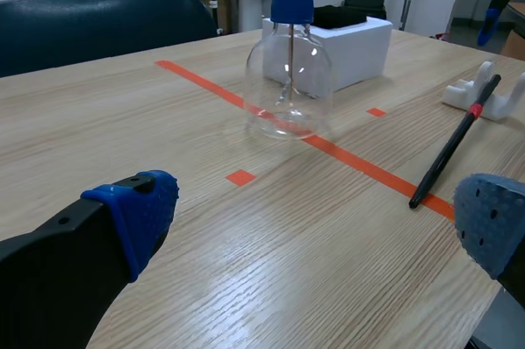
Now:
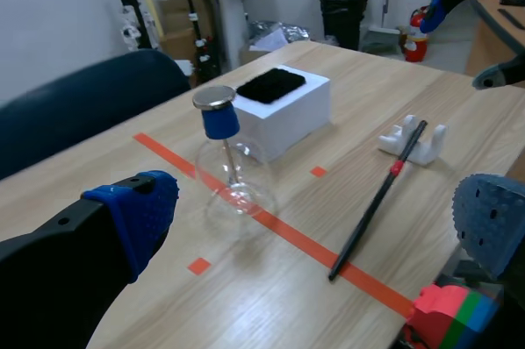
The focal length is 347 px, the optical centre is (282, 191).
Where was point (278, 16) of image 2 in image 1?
hidden
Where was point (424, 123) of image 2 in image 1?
[498, 77]
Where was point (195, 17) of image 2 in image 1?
[215, 4]
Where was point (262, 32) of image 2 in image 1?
hidden
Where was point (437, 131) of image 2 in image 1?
[523, 78]
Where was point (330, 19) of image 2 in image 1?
hidden
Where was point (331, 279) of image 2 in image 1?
[412, 207]
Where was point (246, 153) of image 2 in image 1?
[313, 54]
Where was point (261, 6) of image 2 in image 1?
hidden
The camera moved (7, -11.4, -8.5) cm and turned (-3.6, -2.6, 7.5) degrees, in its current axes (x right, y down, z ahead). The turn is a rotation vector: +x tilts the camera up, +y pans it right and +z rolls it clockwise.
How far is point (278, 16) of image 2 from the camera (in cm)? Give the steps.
Same point in image 1: hidden, so can't triangulate
Depth: about 256.1 cm
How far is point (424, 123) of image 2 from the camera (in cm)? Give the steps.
Same point in image 1: (498, 77)
Lens distortion: small
With the camera's turn undone = (498, 77) rotated by (3.6, 2.6, -7.5) degrees = (507, 18)
Disparity in y = 18 - 123 = -105 px
Pixels from centre = 18 - 191 = -173 px
Depth = (focal length * move down - pixels from centre * move ahead) / disparity = (347 * (-11.4) - (-173) * (-8.5)) / (-105) = (-3955.8 - 1470.5) / (-105) = -5426.3 / (-105) = 51.7 cm
